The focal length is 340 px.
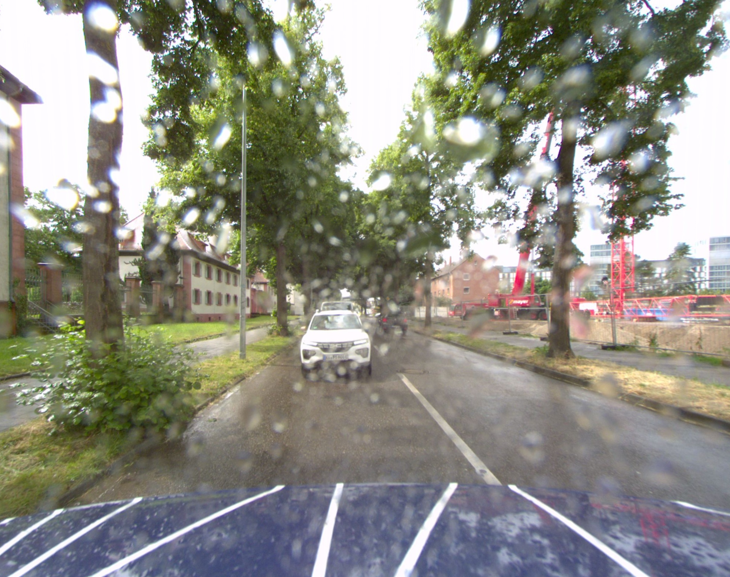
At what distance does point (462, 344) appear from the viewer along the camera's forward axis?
14435 mm

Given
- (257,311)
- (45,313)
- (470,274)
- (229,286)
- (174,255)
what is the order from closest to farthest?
(45,313)
(174,255)
(229,286)
(257,311)
(470,274)

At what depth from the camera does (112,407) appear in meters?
3.39

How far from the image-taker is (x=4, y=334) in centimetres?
1366

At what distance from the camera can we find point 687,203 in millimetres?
8004

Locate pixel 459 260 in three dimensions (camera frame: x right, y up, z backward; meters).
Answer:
(21.21, 6.10, -79.33)

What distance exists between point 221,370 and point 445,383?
549 cm

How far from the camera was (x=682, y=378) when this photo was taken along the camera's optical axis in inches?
294

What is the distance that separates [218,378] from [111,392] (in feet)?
12.8

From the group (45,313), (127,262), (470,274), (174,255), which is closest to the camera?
(45,313)

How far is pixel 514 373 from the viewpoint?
871 cm

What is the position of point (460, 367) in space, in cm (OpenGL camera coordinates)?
(265, -227, -959)

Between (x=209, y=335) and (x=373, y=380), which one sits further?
(x=209, y=335)

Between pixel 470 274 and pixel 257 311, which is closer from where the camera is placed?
pixel 257 311

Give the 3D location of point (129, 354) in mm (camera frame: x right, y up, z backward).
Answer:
(-2991, -840, -4001)

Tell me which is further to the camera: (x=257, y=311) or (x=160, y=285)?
(x=257, y=311)

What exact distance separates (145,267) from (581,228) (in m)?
30.4

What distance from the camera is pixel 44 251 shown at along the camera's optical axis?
111 ft

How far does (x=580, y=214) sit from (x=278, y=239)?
11894 mm

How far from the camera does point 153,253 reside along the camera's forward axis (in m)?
27.9

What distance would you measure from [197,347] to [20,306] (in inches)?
378

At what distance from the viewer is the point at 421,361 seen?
10.3 metres

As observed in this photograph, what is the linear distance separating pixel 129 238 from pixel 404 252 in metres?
28.7
